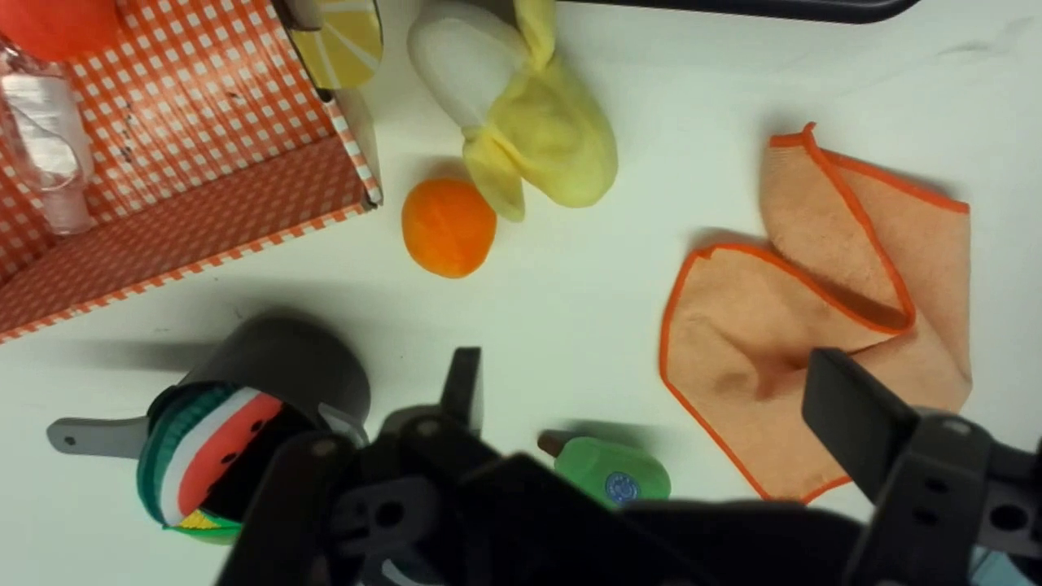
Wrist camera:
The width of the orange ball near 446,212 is 52 mm.
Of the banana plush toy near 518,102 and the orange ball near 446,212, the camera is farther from the orange ball.
